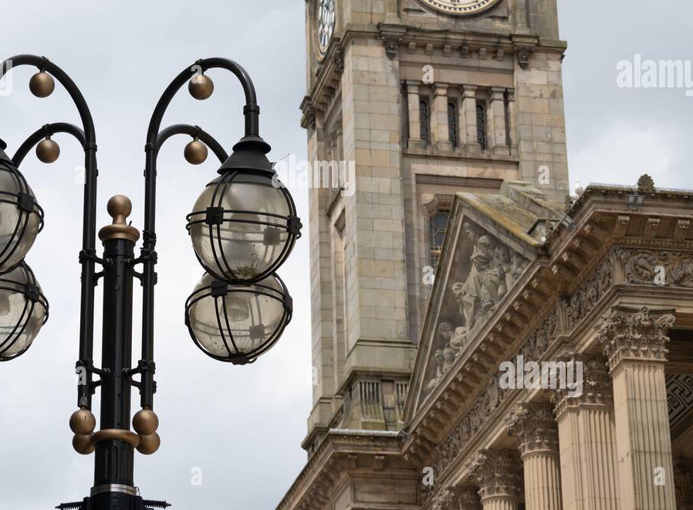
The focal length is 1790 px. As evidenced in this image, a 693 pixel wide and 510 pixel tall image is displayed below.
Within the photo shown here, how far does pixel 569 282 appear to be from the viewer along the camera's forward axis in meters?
36.2

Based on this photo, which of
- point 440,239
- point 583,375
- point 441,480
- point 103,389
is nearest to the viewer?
point 103,389

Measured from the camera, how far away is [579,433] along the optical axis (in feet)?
117

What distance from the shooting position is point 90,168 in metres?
14.4

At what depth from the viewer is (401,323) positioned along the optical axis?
5420cm

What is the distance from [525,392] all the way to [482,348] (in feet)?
8.44

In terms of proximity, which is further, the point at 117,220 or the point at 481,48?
the point at 481,48

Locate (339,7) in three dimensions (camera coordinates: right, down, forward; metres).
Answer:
(-0.24, -8.29, 59.85)

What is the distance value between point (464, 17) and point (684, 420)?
857 inches

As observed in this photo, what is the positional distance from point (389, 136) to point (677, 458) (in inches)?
714

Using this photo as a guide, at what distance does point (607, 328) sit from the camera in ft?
111

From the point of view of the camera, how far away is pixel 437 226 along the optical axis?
5678 centimetres

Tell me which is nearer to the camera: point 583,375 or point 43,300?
point 43,300

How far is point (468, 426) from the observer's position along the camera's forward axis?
43.8 metres

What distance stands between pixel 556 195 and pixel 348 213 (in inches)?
261

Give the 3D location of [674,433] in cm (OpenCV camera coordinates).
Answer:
(759, 411, 4167)

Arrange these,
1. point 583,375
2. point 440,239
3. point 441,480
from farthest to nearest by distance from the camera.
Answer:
point 440,239
point 441,480
point 583,375

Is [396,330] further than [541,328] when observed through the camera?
Yes

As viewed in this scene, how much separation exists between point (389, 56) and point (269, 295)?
144 feet

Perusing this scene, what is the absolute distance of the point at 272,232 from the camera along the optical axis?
13.8 m

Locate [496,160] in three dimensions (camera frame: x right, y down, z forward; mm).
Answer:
(4824, -3039, 57574)

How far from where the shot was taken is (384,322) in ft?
177

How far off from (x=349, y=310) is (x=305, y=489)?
631 centimetres
